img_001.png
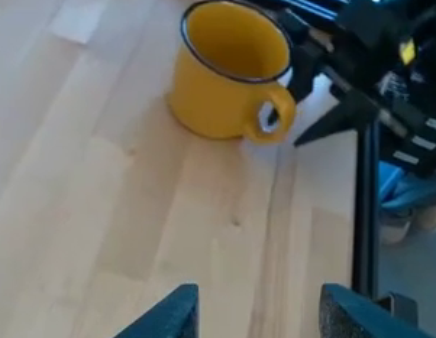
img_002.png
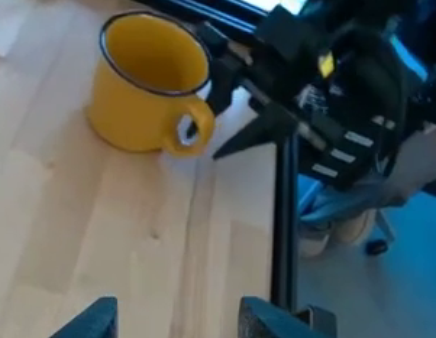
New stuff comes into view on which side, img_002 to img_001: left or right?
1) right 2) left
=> 2) left
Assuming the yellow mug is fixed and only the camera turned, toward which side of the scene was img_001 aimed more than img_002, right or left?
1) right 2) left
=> 2) left
